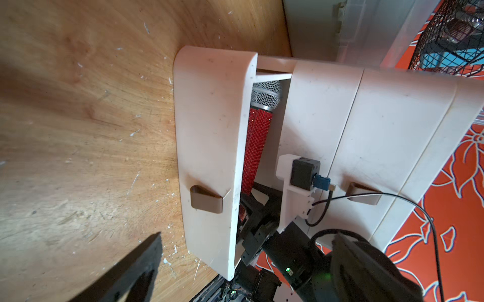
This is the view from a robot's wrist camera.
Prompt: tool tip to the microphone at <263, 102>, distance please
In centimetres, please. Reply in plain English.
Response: The separation between the fingertips and the microphone at <263, 102> measures 19.1 centimetres.

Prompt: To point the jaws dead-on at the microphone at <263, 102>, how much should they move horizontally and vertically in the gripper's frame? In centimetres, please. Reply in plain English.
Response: Aligning the claw with the microphone at <263, 102> in the end effector's frame takes 2.8 centimetres right and 3.0 centimetres up.

